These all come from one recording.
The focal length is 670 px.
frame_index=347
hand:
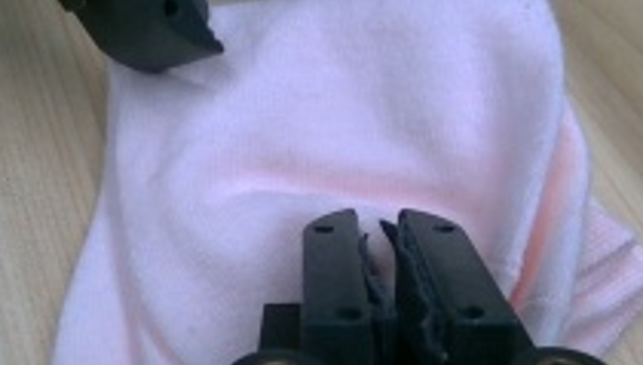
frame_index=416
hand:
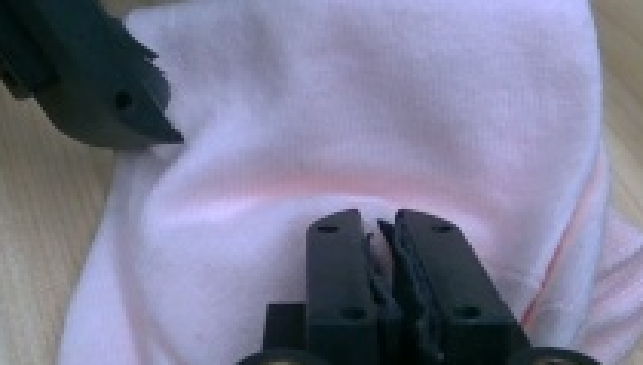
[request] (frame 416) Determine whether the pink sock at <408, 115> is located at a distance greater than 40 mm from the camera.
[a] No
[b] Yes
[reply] [b] Yes
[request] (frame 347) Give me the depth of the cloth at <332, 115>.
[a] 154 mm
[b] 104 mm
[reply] [b] 104 mm
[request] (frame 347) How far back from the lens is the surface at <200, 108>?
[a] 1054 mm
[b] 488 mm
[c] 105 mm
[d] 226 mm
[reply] [c] 105 mm
